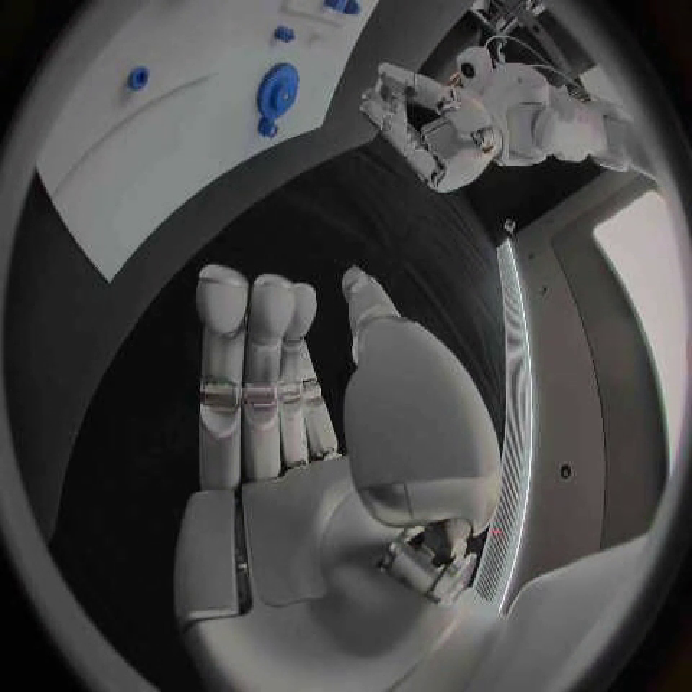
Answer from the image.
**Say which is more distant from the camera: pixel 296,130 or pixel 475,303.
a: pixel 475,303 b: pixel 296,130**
a

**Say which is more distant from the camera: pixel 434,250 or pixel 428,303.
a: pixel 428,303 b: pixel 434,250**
b

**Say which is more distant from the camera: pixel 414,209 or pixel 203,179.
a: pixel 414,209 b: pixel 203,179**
a

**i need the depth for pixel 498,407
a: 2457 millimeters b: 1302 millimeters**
b

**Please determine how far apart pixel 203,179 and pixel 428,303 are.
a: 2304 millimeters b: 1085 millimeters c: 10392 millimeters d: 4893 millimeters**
b

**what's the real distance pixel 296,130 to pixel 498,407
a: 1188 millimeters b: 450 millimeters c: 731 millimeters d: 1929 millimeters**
d

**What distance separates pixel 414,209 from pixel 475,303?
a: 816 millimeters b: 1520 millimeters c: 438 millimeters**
a

